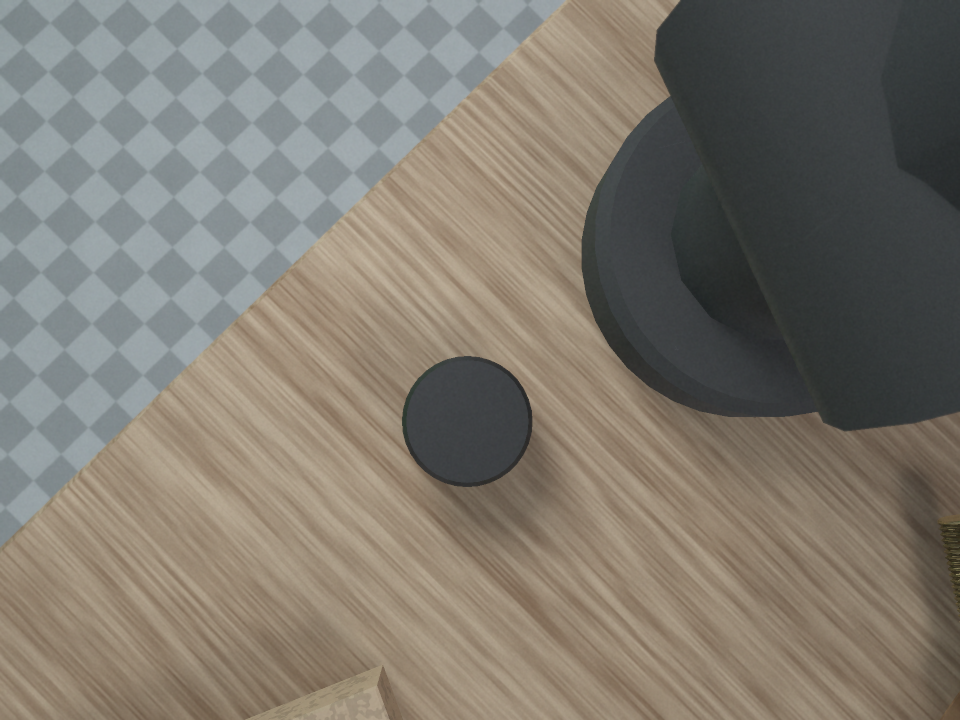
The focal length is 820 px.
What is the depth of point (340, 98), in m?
0.914
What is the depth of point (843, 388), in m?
0.159
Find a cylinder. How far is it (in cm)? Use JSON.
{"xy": [467, 421], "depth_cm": 25.3}
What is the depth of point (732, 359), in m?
0.247
